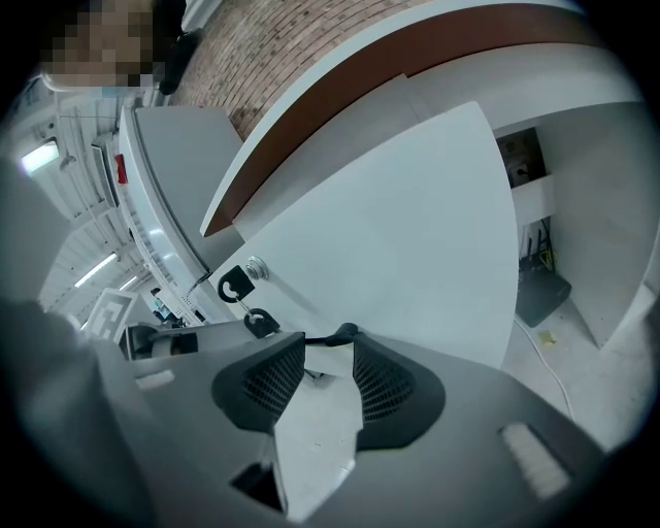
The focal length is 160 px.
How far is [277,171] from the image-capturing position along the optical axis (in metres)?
0.175

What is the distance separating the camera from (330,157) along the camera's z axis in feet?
0.477

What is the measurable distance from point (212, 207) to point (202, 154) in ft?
1.965

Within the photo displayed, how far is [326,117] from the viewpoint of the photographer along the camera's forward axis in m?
0.118

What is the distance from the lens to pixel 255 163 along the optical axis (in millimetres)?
131

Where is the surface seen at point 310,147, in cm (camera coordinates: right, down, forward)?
(-2.1, -11.6, 14.6)

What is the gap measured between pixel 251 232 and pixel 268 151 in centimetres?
16.3

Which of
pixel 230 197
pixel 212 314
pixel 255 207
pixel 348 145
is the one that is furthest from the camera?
pixel 212 314

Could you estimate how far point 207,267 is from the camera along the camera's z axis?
0.419m

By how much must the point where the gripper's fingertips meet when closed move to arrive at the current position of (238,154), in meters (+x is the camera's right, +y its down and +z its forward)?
(-0.076, -0.146, 0.008)

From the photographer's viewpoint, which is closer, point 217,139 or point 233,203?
point 233,203

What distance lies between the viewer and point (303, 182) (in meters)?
0.171

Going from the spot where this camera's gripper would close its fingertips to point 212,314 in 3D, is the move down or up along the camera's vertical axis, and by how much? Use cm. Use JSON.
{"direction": "down", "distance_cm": 16.4}

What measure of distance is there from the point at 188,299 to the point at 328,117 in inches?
38.09

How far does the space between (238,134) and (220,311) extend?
0.943 metres

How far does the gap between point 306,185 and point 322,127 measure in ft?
0.213

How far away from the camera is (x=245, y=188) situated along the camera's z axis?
17.3 centimetres

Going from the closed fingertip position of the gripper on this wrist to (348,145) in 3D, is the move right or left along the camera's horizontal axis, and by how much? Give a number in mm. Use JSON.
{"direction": "right", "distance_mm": 24}

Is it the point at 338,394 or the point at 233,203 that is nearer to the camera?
the point at 233,203

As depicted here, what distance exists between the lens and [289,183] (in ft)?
0.585

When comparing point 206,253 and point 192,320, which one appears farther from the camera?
point 192,320

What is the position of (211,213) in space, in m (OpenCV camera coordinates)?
(-0.158, -0.058, 0.176)

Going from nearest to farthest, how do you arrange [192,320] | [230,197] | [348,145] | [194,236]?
[348,145], [230,197], [194,236], [192,320]

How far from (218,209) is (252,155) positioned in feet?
0.330

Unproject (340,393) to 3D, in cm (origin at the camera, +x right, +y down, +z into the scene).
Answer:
(4.4, 58.4, 54.4)

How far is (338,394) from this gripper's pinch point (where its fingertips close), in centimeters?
69.2

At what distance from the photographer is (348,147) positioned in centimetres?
13.4
